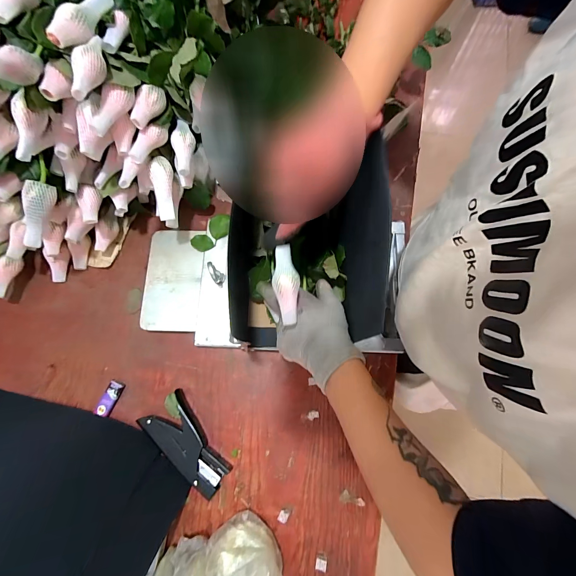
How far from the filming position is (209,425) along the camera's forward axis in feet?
1.50

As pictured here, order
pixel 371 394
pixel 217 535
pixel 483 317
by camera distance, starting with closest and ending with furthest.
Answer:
pixel 483 317 → pixel 371 394 → pixel 217 535

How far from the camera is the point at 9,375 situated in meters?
0.49

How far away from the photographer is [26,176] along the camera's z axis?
1.332 feet

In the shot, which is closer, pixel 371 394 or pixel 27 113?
pixel 371 394

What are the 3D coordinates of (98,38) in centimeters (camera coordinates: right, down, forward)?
(-21.5, -28.3, 34.0)

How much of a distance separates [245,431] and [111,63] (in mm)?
522

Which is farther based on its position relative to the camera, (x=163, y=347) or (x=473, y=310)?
(x=163, y=347)

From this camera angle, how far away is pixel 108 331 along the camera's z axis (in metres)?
0.51

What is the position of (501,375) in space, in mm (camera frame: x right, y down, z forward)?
(137, 56, 193)

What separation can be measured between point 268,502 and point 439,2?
0.60 metres

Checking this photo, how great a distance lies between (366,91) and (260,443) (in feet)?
1.53

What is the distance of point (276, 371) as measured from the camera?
478 mm

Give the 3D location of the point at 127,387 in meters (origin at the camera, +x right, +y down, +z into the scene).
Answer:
(-0.259, 0.161, 0.483)

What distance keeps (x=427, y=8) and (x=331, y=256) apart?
10.41 inches

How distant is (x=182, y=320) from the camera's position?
484mm

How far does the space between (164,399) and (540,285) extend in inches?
19.00

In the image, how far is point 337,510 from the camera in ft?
1.41

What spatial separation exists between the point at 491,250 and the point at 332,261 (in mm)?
216

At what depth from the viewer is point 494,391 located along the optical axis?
204 mm

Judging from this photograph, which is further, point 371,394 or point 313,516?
point 313,516

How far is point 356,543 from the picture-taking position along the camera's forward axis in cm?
41.6

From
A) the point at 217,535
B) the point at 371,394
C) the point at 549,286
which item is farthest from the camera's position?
the point at 217,535
